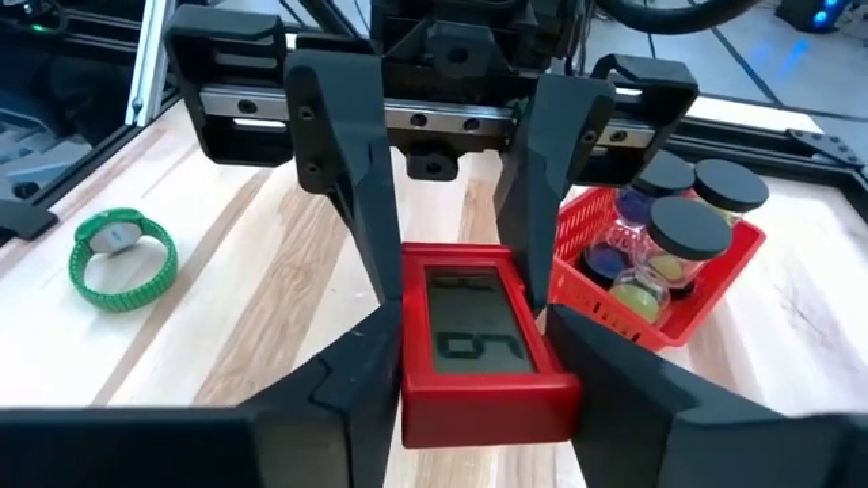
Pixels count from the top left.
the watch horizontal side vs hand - Left
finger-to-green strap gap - 0.273 m
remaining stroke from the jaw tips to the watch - 0.189 m
